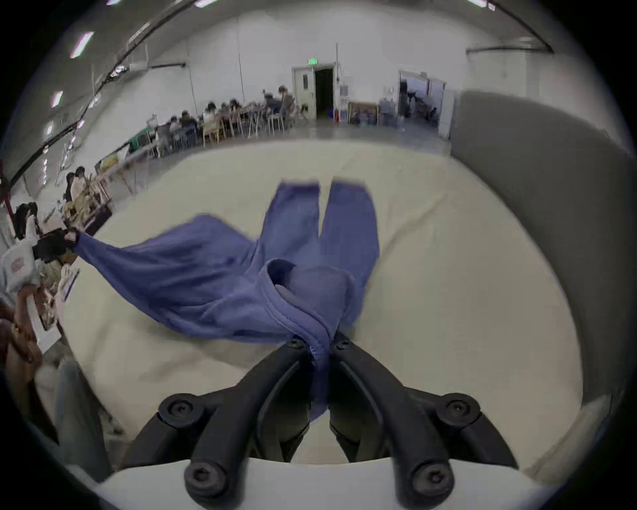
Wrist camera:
### With the surface at <324, 194> as zero, what's the depth of the surface at <227, 101>? (Unit: millimetres)
4703 millimetres

### Which of the surface at <390, 139> or the surface at <193, 378> is the shorter distance from the camera?
the surface at <193, 378>

### Depth ordering question: the surface at <418, 386> in front of the surface at <217, 127> relative to the camera? True or false?
true

### Now find how far the surface at <227, 101> is from the surface at <217, 127>. (Unit: millimetres)
3029 millimetres

### i need the depth for the surface at <450, 330>
(Unit: millimetres)
235 millimetres

